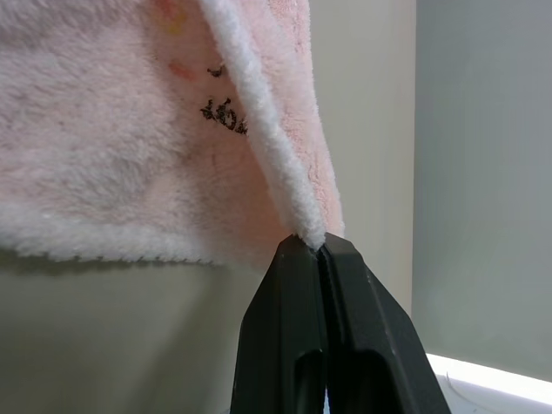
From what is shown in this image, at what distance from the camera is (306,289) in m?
0.067

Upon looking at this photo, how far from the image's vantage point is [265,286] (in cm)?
7.1

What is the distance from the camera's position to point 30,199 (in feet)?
0.219

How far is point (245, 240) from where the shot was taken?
0.111 meters

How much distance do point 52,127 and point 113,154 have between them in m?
0.013

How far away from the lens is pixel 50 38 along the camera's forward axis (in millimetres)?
67

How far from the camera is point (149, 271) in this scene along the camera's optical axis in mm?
96

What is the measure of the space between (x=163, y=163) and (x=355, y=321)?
0.061 m

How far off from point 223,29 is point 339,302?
0.066 meters

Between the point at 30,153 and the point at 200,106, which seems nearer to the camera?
the point at 30,153

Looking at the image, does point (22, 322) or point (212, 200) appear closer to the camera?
point (22, 322)

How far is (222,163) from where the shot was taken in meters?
0.104

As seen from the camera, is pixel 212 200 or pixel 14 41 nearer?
pixel 14 41

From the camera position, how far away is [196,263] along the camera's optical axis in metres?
0.106

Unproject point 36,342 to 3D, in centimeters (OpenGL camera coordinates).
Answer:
(-5.5, -3.1, -7.7)

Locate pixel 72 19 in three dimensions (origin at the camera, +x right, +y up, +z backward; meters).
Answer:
(-0.042, 0.039, -0.070)

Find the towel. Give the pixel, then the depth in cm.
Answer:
(130, 129), 8.0 cm

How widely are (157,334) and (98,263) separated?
0.107 feet
